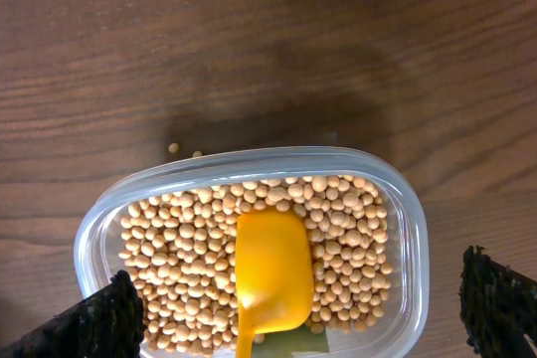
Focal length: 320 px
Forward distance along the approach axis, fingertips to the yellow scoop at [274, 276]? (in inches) 2.0in
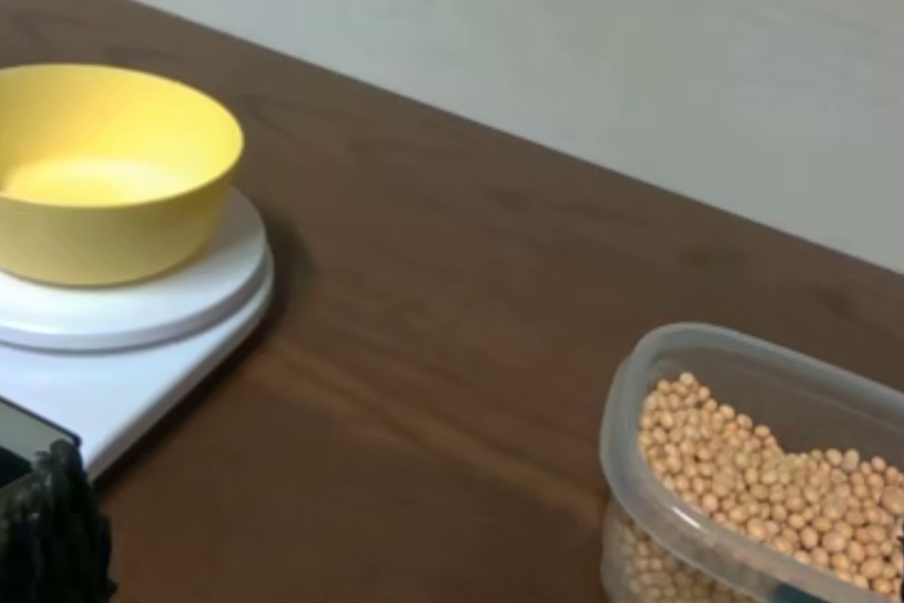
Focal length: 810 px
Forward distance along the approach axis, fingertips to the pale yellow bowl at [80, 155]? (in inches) 10.5in
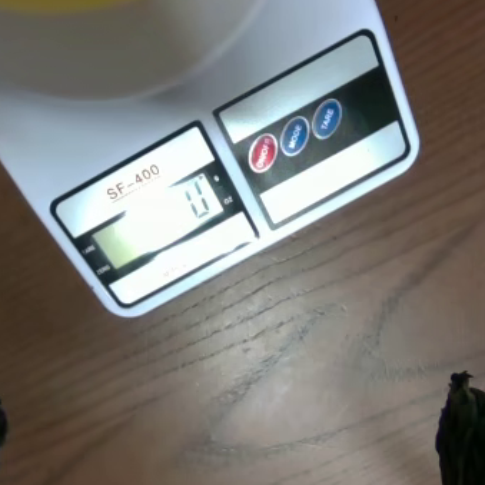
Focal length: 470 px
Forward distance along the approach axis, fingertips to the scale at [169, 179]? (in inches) 4.2in
